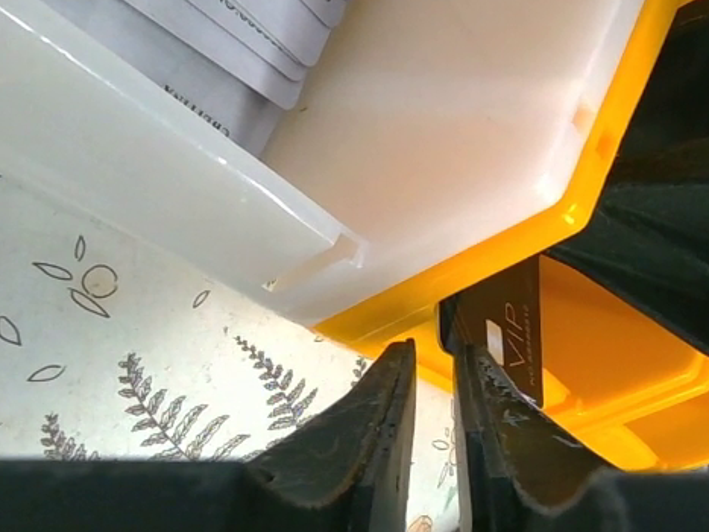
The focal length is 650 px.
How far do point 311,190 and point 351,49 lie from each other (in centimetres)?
4.1

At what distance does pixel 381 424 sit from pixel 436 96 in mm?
76

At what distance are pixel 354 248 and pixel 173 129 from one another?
0.138 feet

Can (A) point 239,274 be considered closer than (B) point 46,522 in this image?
No

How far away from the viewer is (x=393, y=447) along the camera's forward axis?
0.09m

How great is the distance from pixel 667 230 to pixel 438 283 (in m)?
0.06

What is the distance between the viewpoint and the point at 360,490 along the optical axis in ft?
0.22

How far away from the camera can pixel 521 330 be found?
0.18m

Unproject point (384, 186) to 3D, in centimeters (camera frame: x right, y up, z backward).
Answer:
(0.7, 1.7, -13.8)

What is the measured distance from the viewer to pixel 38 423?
0.15 m

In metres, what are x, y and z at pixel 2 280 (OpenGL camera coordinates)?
(-0.067, -0.003, -0.136)

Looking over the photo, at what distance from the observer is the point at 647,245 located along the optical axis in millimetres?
159

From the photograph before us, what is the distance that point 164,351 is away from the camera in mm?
162

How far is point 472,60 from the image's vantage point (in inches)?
5.41

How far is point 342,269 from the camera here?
0.442ft

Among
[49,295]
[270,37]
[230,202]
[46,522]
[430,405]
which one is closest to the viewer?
[46,522]

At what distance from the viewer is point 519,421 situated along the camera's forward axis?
9.2 cm

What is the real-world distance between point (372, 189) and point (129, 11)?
0.06 meters

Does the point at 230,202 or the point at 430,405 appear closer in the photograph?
the point at 230,202

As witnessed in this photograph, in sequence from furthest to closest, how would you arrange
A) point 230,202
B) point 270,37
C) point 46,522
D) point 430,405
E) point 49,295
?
point 430,405 > point 270,37 > point 49,295 > point 230,202 > point 46,522

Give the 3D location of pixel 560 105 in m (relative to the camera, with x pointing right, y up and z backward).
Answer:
(0.039, 0.031, -0.121)

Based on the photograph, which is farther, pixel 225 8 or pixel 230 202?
pixel 225 8

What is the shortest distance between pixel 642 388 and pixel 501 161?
0.13 m
